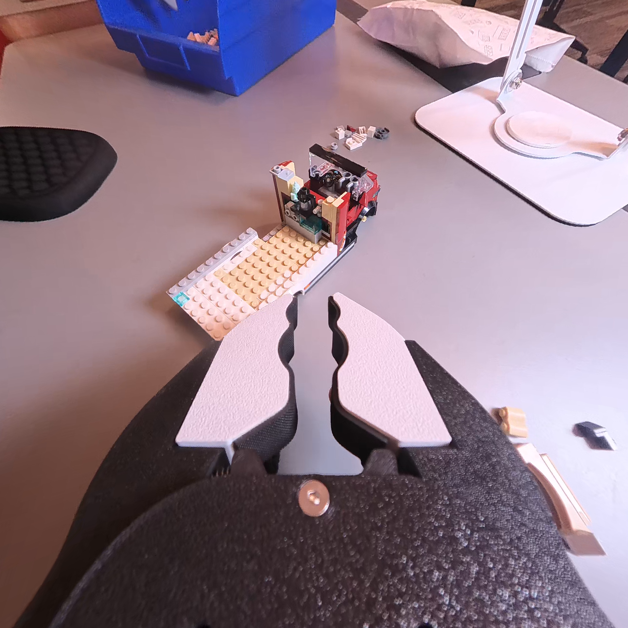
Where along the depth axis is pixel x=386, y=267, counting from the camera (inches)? The camera is 8.7 in from pixel x=386, y=267.
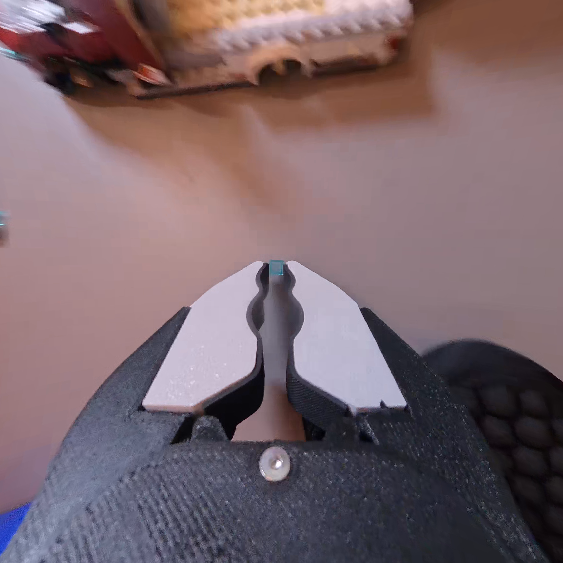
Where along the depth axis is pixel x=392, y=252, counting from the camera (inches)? The camera is 5.8 in from pixel x=392, y=252.
